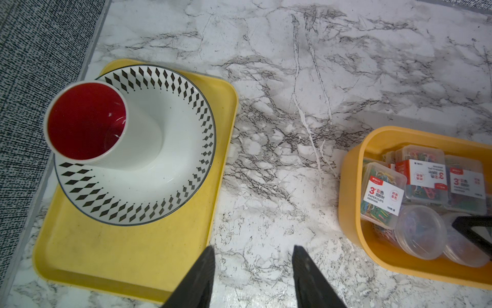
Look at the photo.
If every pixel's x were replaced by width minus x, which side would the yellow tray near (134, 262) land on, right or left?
Right.
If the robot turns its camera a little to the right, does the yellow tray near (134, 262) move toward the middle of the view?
No.
